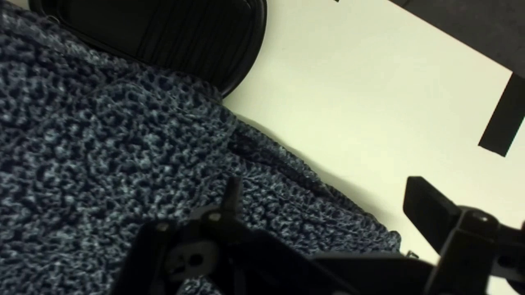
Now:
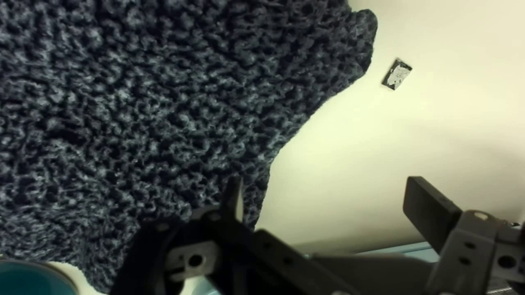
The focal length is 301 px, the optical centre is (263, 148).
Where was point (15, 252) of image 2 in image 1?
out of view
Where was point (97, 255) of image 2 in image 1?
out of view
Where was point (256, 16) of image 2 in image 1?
[347, 236]
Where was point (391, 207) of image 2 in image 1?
out of view
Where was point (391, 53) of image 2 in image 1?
[407, 246]
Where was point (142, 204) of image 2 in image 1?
out of view
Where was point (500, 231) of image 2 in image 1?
on the gripper
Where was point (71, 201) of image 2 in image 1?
out of view
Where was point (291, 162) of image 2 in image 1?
out of view
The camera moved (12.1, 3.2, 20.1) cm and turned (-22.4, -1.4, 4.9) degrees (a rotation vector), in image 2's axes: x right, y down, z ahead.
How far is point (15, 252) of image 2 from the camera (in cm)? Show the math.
Match in image 1: out of view, so can't triangulate
Estimated depth ≈ 30.1 cm
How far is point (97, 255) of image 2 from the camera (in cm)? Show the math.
Match in image 1: out of view, so can't triangulate
Estimated depth ≈ 27.0 cm
